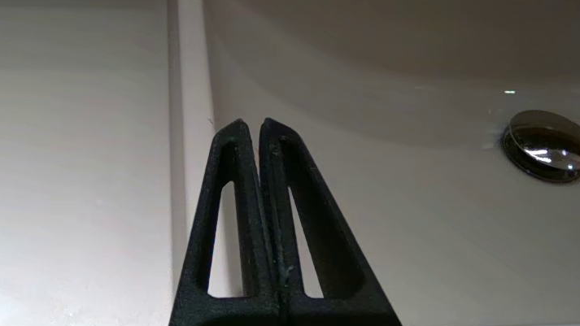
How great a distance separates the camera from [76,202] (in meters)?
0.291

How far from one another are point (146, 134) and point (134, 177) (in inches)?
1.44

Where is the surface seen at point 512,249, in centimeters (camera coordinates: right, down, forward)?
(15.3, 6.1, 39.7)

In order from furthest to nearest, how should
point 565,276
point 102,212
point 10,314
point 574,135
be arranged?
1. point 574,135
2. point 565,276
3. point 102,212
4. point 10,314

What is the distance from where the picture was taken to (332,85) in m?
0.470

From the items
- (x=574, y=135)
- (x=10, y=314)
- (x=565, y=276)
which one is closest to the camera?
(x=10, y=314)

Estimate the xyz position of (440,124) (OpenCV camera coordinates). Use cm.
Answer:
(12.6, -3.3, 47.9)

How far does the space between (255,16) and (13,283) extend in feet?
0.943

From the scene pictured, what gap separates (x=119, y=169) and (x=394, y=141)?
237 mm

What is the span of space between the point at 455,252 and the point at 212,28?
226 mm

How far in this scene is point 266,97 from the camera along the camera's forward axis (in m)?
0.408

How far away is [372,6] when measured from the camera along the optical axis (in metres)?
0.464

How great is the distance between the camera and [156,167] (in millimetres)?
317

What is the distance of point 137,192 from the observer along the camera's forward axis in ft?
0.993

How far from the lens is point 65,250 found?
270mm

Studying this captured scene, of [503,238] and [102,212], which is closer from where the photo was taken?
[102,212]

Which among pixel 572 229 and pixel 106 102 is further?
pixel 572 229

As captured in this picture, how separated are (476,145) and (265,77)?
0.188 metres

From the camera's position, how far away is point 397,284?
1.164 feet

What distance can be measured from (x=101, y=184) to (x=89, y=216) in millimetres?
24

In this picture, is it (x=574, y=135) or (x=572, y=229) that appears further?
(x=574, y=135)

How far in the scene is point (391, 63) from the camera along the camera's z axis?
492mm

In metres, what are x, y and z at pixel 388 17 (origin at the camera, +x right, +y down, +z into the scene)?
(0.082, -0.125, 0.472)
